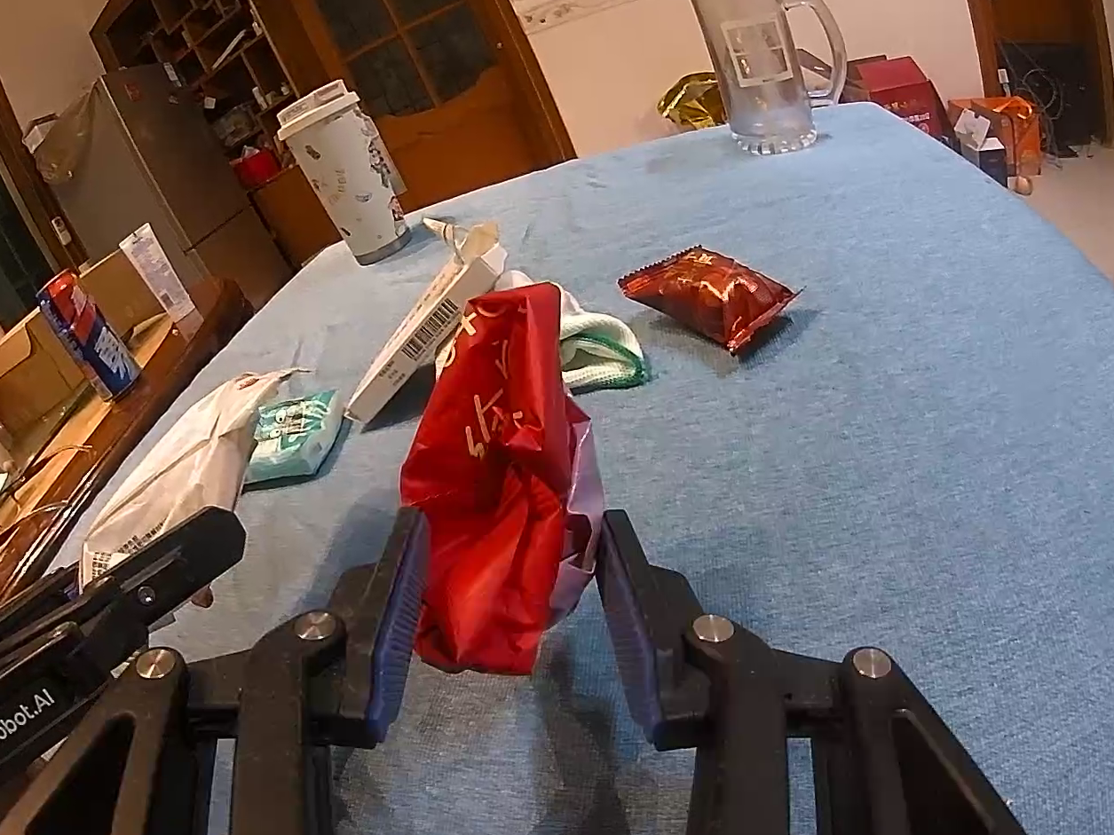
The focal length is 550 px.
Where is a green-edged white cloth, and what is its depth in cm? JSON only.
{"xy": [597, 344], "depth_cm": 24.2}
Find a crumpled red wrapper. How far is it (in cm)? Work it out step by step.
Location: (500, 461)
Opposite edges: (400, 491), (598, 472)
Size in the image = sqrt((598 - 400)^2 + (491 - 472)^2) = 199 px
Actual size: about 4.6 cm
Depth = focal length * actual size / size in the image = 550 * 4.6 / 199 = 12.7 cm
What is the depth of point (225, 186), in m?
2.07
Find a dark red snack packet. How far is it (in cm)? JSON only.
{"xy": [712, 295], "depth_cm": 21.7}
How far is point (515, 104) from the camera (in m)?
2.16
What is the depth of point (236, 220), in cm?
210.0
